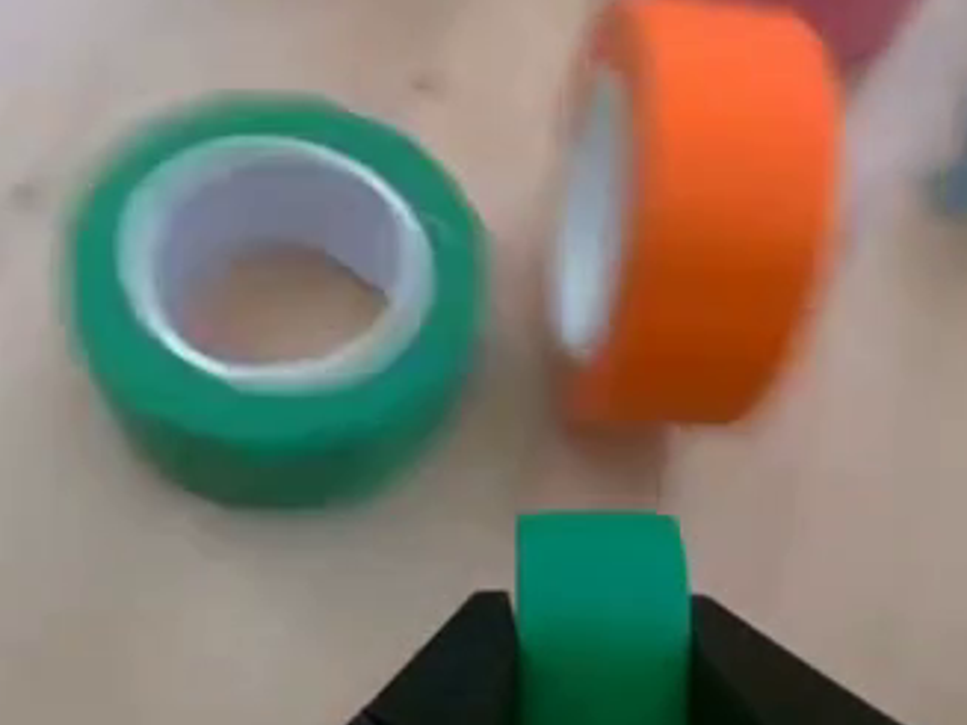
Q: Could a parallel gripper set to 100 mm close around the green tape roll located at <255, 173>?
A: Yes.
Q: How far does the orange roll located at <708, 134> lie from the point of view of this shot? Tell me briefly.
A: Approximately 118 mm.
